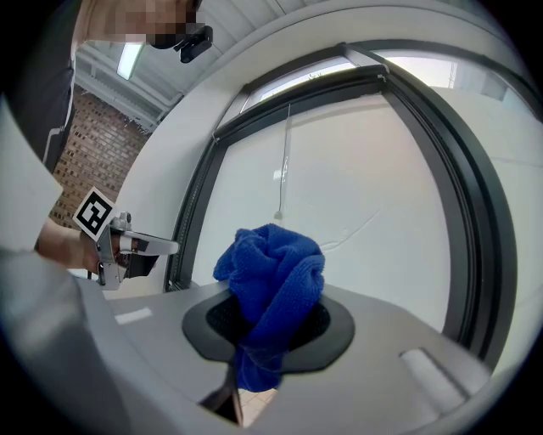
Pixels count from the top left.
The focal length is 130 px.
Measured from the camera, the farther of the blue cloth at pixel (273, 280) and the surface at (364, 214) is the surface at (364, 214).
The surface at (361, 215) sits 24.6 centimeters from the camera.
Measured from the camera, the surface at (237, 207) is 46.5 centimeters away.
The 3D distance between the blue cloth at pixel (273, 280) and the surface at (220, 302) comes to 3.3 centimeters.
